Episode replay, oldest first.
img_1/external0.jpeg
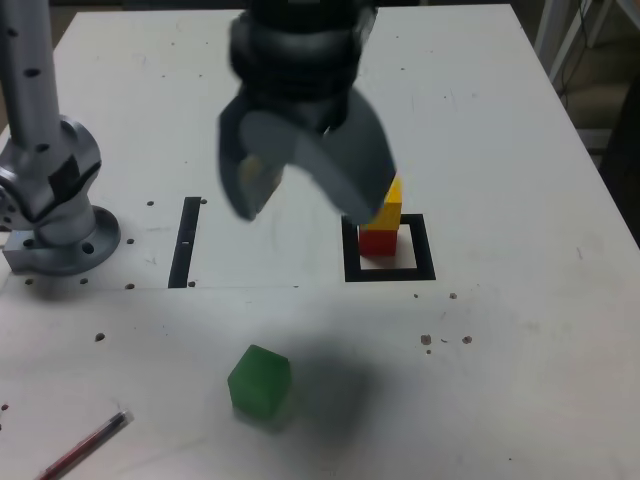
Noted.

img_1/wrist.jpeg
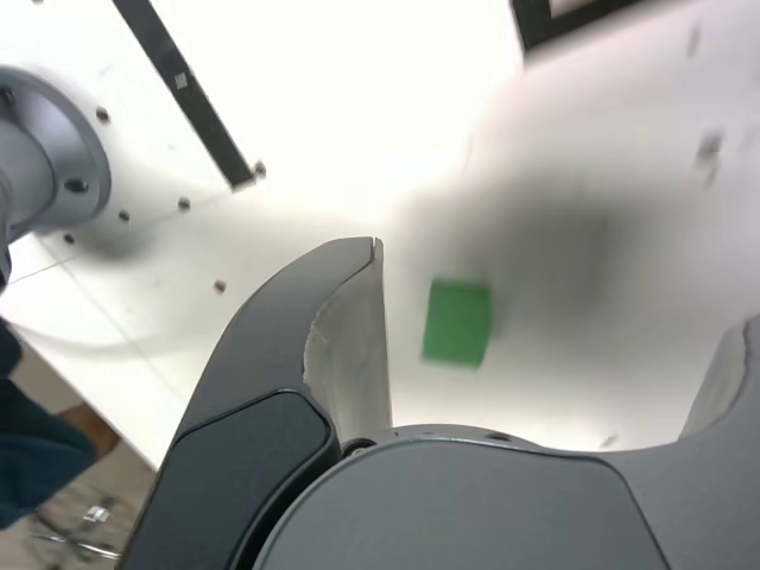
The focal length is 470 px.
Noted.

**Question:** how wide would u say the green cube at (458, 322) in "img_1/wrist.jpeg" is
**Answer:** 4.5cm

